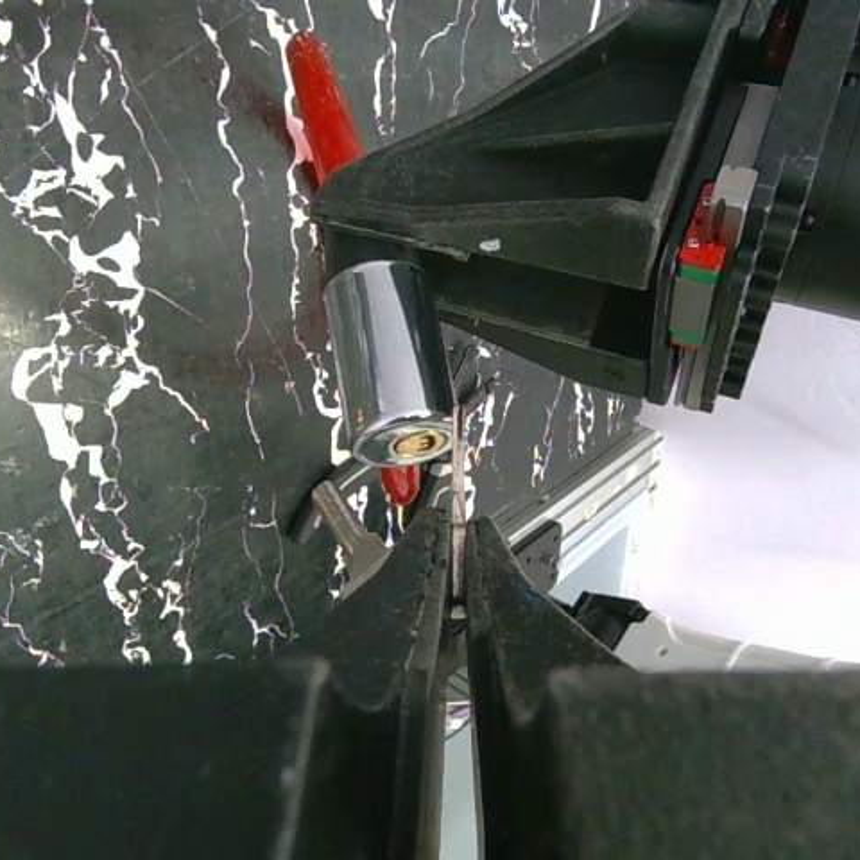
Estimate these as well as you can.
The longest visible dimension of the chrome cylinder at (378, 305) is 45 mm.
